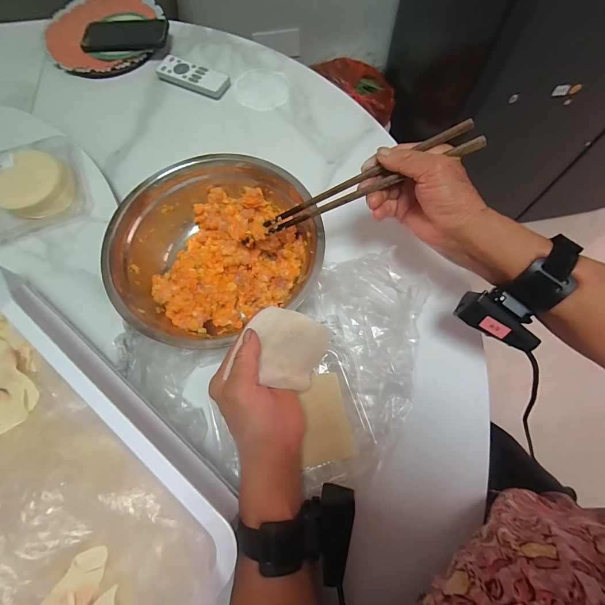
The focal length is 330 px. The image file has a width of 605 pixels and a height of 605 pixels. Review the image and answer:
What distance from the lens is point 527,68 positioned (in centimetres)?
72.3

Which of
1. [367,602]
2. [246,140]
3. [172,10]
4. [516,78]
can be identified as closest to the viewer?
[367,602]

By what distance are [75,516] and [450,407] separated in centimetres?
36.6

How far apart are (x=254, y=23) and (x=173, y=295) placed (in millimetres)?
1194

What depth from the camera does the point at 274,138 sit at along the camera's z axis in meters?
0.497

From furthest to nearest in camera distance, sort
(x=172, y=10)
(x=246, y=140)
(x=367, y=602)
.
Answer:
(x=172, y=10), (x=246, y=140), (x=367, y=602)

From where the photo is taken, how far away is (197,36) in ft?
1.910

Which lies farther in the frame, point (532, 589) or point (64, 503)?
point (64, 503)

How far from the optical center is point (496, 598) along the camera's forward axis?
0.203 meters

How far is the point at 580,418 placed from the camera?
3.476 feet

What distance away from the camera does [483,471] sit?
0.341 meters

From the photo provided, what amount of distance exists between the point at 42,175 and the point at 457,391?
0.554 m

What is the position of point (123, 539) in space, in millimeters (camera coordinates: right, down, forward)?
(-142, 188, 265)

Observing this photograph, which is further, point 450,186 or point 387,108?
point 387,108

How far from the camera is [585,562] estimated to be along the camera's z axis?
0.200 m

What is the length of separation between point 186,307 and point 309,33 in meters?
1.282

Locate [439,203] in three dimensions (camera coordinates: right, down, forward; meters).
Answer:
(0.116, -0.083, 0.283)

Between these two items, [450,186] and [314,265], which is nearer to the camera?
[450,186]

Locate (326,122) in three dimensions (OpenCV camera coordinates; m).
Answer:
(0.037, -0.274, 0.507)

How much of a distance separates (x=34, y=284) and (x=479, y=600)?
0.498 metres

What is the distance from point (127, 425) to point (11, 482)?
12.8 cm

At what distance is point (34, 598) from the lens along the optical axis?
0.263m

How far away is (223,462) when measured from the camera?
1.064 feet
